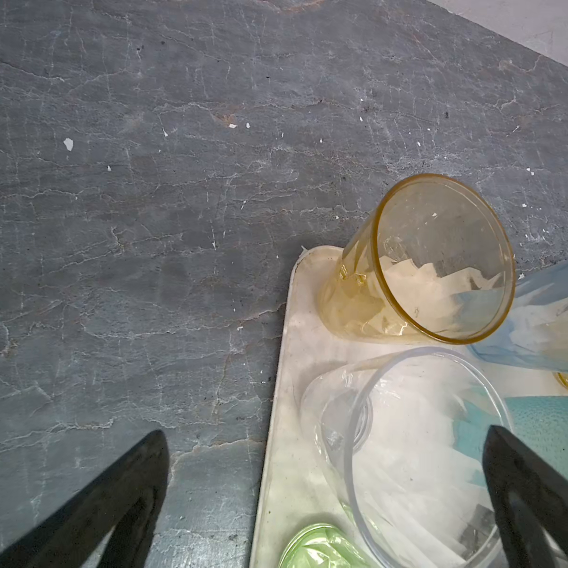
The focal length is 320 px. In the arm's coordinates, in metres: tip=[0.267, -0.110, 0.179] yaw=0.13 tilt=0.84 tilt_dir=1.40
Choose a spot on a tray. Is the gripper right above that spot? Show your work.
Tray: pixel (297, 501)
Going straight down, the gripper lands at: (259, 412)
Gap right in the image ≈ 0.033 m
Gap up in the image ≈ -0.059 m
Image right, in the arm's axes = (cos(yaw), sin(yaw)) = (cos(0.13), sin(0.13)) = (0.992, 0.130)
Image up, in the arm's axes = (-sin(yaw), cos(yaw)) = (-0.130, 0.992)
Move = gap right × image right + gap up × image up = 0.033 × (0.992, 0.130) + (-0.059) × (-0.130, 0.992) = (0.040, -0.054) m
Target = tip + move = (0.267, -0.110) + (0.040, -0.054) = (0.307, -0.164) m
Length of the move = √(0.040² + (-0.054)²) = 0.067 m
Lined up (within 0.02 m)? 0.067 ≥ 0.02, so no
